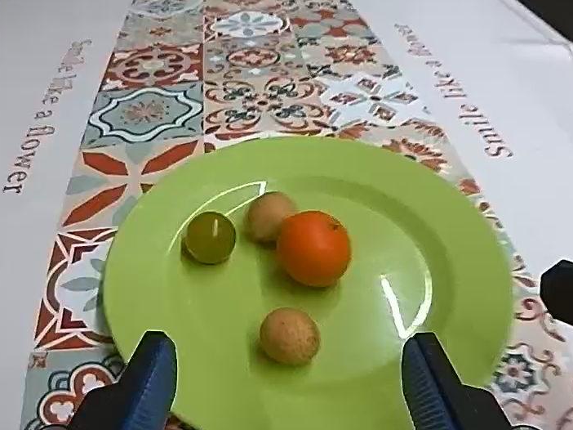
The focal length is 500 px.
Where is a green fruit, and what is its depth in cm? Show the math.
Pixel: (210, 236)
Edges: (198, 261), (221, 214)
Apparent size = sqrt((221 - 198)^2 + (261 - 214)^2) = 52 px
Physical size: about 2.8 cm
Depth = focal length * physical size / apparent size = 500 * 2.8 / 52 = 26.9 cm
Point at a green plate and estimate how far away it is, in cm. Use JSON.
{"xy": [428, 266], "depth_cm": 27.9}
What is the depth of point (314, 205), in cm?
31.4
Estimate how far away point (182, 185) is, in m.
0.304
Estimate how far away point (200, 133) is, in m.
0.380
